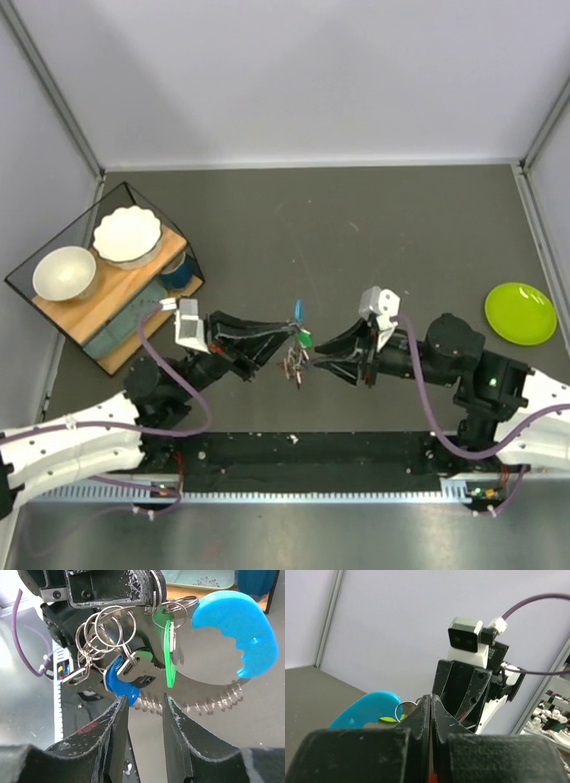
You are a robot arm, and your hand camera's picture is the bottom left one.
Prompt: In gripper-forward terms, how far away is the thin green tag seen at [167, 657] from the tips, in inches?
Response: Along the gripper's pointing direction, the thin green tag seen at [167, 657] lies ahead of the fingertips by 0.3 in.

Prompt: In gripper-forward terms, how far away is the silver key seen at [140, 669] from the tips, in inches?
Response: Along the gripper's pointing direction, the silver key seen at [140, 669] lies ahead of the fingertips by 0.5 in.

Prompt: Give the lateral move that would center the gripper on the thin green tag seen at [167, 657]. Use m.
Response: The horizontal offset in the image from the tool tip to the thin green tag seen at [167, 657] is 0.013 m right.

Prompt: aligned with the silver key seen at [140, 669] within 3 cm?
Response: Yes.

